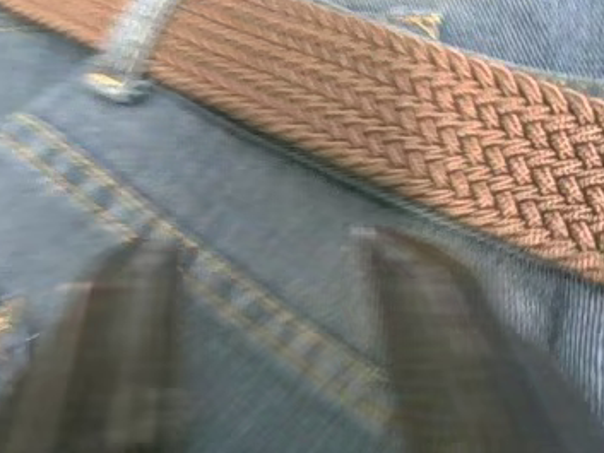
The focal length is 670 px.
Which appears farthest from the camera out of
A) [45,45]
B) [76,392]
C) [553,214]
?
[45,45]

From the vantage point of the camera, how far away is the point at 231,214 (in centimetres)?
13.5

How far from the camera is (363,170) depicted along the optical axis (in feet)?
0.435

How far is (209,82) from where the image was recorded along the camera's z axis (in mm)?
147

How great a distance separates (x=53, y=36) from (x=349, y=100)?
92 millimetres

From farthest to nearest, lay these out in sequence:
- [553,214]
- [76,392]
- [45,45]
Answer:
[45,45] → [553,214] → [76,392]

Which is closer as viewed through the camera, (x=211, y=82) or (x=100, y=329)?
(x=100, y=329)

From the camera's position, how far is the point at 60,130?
146mm

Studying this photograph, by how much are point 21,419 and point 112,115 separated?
0.097 m

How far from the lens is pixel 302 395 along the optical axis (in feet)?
0.392

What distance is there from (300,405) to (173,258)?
0.144ft

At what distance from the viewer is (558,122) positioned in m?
0.130

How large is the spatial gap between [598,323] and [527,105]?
43mm

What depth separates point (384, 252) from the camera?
9.6 cm

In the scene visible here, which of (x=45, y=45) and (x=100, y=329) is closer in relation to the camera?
(x=100, y=329)

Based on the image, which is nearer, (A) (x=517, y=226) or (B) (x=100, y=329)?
(B) (x=100, y=329)

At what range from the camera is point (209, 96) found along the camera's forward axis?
0.145 m

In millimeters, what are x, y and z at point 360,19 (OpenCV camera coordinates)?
(13, -46, 149)

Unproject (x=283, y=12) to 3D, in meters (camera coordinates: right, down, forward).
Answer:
(-0.005, -0.050, 0.154)

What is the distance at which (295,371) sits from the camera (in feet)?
0.397

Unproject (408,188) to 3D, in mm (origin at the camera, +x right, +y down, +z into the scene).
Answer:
(20, -7, 130)

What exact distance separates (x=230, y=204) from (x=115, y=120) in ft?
0.117
